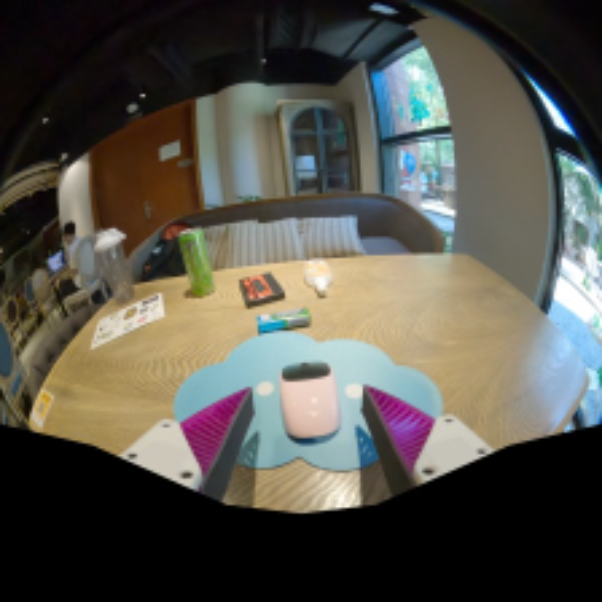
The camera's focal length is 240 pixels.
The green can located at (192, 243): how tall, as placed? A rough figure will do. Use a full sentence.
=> The green can located at (192, 243) rises 144 mm from the table.
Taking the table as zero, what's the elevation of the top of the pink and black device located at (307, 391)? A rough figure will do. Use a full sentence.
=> Measured up from the table, the highest point of the pink and black device located at (307, 391) is at 40 mm.
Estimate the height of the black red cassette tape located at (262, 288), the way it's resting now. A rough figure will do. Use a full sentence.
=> The black red cassette tape located at (262, 288) stands 17 mm high.
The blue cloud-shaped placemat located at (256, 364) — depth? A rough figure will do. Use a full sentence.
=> The estimated depth of the blue cloud-shaped placemat located at (256, 364) from the camera is 304 mm.
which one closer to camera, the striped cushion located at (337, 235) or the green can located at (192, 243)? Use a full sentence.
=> In the depth comparison of the striped cushion located at (337, 235) and the green can located at (192, 243), the closer one is the green can.
